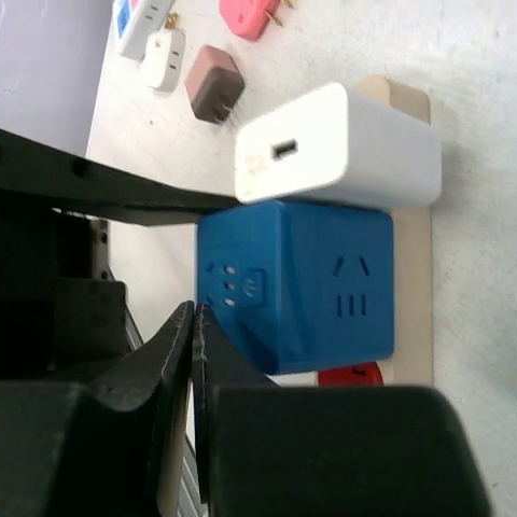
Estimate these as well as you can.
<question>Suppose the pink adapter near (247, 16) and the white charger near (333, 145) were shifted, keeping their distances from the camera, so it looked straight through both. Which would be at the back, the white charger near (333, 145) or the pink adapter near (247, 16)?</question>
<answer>the pink adapter</answer>
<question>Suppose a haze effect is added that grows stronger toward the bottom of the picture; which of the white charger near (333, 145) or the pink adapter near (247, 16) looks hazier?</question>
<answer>the white charger</answer>
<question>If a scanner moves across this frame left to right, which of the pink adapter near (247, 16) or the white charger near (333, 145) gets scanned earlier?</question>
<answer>the pink adapter</answer>
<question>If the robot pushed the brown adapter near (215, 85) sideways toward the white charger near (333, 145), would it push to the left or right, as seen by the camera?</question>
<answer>right</answer>
